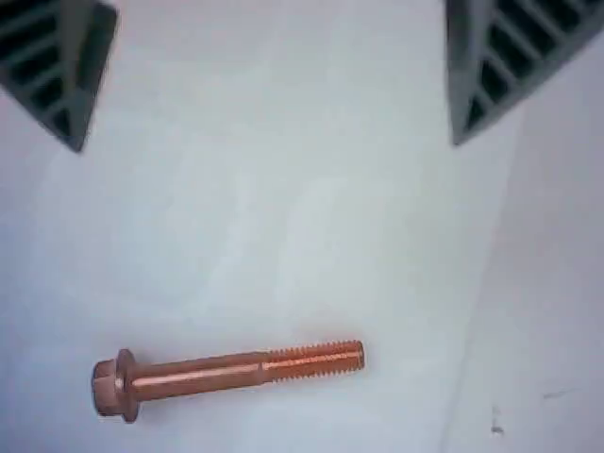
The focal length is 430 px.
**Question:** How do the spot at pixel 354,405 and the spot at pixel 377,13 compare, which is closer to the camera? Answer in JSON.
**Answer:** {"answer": "spot at pixel 354,405"}

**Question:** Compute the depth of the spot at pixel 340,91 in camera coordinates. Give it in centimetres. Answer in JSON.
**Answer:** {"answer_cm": 28.8}

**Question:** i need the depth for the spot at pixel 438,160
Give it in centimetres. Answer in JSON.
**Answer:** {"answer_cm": 27.1}

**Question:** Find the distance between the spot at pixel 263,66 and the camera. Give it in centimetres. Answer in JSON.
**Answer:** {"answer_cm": 29.6}

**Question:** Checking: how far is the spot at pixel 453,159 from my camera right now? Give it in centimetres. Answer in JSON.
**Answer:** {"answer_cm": 27.1}

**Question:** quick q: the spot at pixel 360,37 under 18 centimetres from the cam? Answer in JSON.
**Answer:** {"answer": false}

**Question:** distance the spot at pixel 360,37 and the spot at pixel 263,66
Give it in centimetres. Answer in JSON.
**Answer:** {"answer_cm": 7.0}

